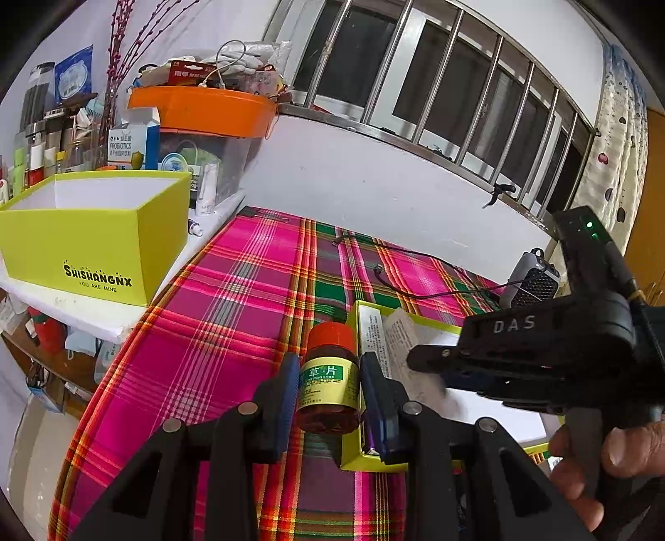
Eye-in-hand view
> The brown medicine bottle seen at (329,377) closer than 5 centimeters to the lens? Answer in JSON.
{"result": false}
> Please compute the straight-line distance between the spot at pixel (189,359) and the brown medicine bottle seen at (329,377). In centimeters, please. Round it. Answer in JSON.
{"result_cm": 13}
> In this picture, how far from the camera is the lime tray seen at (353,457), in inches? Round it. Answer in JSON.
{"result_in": 5}
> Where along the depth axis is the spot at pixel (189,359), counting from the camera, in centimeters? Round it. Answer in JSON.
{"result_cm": 17}
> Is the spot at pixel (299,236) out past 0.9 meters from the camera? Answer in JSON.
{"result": false}
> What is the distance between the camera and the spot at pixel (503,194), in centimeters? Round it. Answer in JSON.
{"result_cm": 61}
